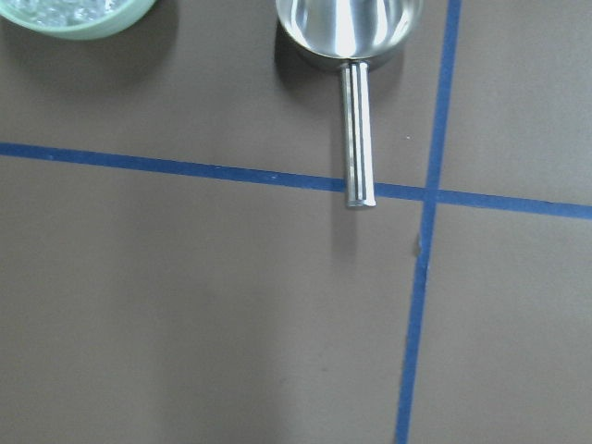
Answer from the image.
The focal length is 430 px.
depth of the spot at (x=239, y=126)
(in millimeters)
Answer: 324 millimeters
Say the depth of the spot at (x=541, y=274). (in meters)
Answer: 0.320 meters
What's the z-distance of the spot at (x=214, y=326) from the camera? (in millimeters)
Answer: 323 millimeters
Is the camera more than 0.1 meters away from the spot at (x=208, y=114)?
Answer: Yes
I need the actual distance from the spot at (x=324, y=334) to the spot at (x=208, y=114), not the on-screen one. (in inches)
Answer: 7.4 inches
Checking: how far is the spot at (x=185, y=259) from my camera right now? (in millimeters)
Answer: 324 millimeters
